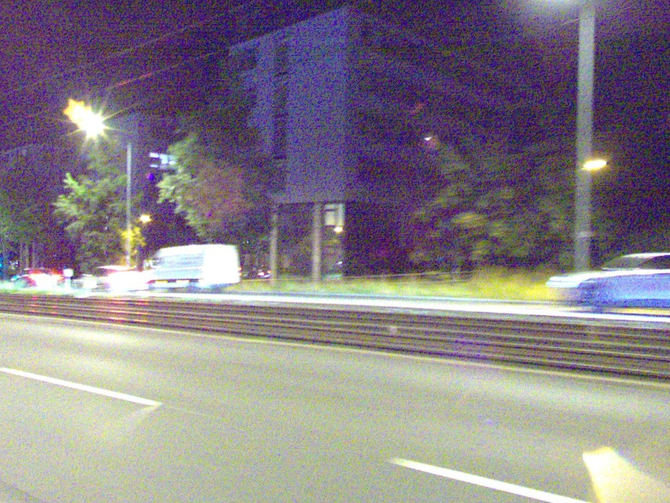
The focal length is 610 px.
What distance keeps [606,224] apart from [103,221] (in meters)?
34.1

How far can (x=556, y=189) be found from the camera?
3144 cm

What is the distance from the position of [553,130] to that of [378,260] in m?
22.8

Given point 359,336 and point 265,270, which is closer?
point 359,336

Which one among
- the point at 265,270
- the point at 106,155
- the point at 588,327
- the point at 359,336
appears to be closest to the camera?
the point at 359,336

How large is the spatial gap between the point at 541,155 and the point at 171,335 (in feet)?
93.9

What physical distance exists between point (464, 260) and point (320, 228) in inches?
589

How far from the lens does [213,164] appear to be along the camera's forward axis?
34469 mm

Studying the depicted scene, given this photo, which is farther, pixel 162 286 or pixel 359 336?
pixel 162 286

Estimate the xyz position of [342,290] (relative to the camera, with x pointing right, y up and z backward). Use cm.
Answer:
(32, -187, -3066)

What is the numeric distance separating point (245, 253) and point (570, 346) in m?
25.4

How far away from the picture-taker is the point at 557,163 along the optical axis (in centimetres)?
3225

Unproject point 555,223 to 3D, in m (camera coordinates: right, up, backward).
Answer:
(10.40, 1.33, -30.44)

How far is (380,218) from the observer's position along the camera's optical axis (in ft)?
164

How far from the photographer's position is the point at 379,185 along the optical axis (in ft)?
160

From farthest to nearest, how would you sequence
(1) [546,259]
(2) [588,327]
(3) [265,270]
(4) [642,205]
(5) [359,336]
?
1. (4) [642,205]
2. (3) [265,270]
3. (1) [546,259]
4. (2) [588,327]
5. (5) [359,336]

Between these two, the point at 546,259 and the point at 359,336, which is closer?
the point at 359,336

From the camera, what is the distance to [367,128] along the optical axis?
156ft

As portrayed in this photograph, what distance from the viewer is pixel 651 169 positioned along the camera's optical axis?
6677cm

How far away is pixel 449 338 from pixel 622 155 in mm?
53884

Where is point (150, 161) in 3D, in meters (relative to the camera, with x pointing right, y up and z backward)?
(-20.83, 9.88, -66.76)

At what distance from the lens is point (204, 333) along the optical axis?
37.2ft

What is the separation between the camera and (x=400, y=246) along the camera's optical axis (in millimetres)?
51668
